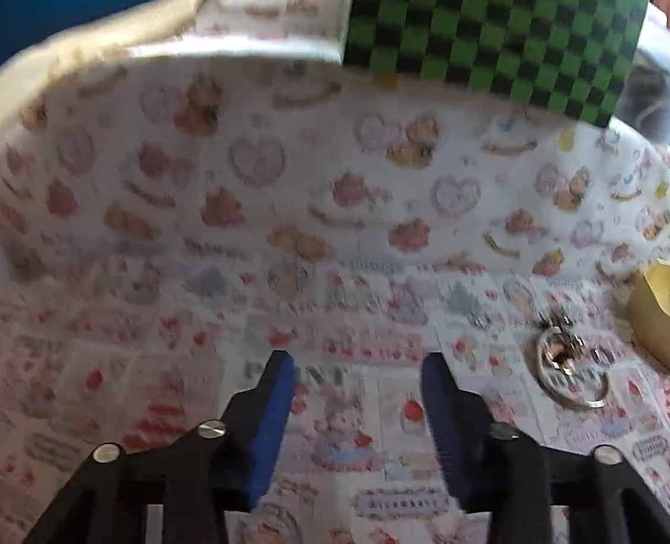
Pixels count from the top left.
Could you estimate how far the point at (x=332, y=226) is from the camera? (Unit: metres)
0.247 m.
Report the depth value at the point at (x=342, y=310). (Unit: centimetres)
22.5 cm.
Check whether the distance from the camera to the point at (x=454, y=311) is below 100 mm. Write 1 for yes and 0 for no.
0
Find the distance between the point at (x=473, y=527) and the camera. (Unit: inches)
5.0 in.
